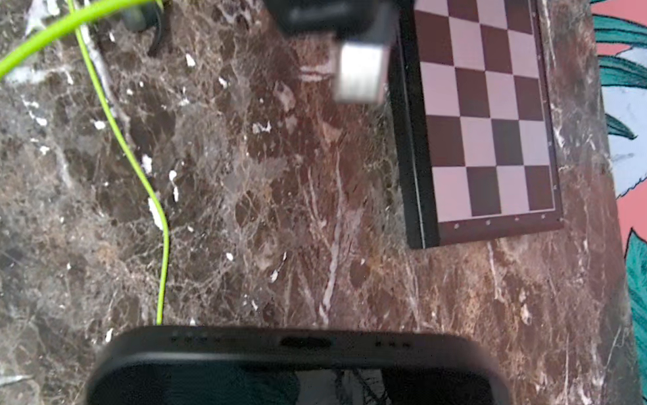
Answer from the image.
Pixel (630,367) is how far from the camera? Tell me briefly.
45.5 cm from the camera.
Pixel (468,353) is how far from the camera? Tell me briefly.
6.7 cm from the camera.
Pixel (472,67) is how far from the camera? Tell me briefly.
32.7 cm from the camera.
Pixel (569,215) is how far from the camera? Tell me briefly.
42.7 cm from the camera.
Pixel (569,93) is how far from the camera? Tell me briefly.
45.1 cm from the camera.
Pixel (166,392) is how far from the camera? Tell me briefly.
6.3 cm from the camera.
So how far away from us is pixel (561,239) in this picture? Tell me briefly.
41.6 cm, roughly.
